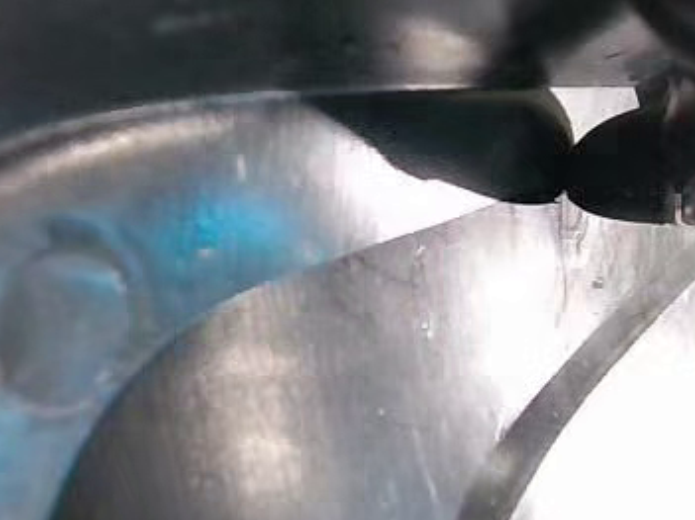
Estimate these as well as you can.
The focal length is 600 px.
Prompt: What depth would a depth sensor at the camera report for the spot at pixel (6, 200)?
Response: 3 inches

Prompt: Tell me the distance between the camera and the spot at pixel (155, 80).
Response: 3 inches

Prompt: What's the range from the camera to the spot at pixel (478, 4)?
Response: 3 inches

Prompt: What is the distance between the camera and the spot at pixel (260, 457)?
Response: 3 inches

